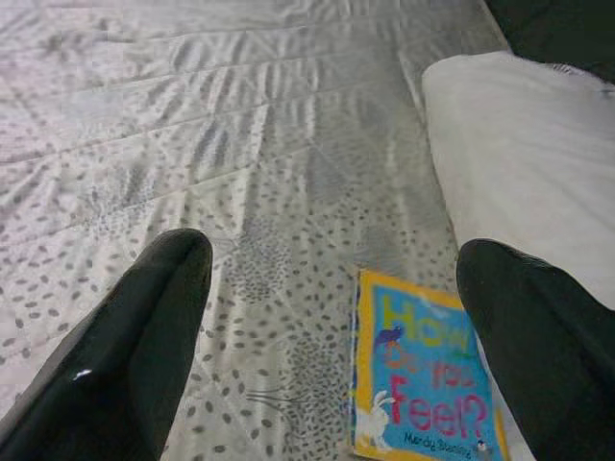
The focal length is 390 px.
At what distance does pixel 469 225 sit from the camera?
0.470 metres

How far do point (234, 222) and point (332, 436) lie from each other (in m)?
0.231

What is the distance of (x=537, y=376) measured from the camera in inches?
2.82

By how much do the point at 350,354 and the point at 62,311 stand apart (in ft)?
0.832

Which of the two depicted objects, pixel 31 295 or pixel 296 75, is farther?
pixel 296 75

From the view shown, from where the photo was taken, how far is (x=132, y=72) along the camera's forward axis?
525mm

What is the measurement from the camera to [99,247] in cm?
36.3

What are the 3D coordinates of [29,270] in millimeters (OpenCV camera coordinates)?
(-245, 35, 334)

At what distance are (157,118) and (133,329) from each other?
481mm

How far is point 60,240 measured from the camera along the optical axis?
357mm

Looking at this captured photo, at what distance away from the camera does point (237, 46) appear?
2.088 ft

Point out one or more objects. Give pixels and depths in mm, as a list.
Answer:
- book (423, 378): 373 mm

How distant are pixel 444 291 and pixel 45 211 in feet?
1.409

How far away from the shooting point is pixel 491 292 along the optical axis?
88 mm

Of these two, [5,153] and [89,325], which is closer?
[89,325]

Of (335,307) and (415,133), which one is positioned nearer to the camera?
(335,307)

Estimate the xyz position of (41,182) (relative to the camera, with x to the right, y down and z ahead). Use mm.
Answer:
(-271, -47, 387)

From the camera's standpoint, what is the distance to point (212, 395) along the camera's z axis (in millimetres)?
314
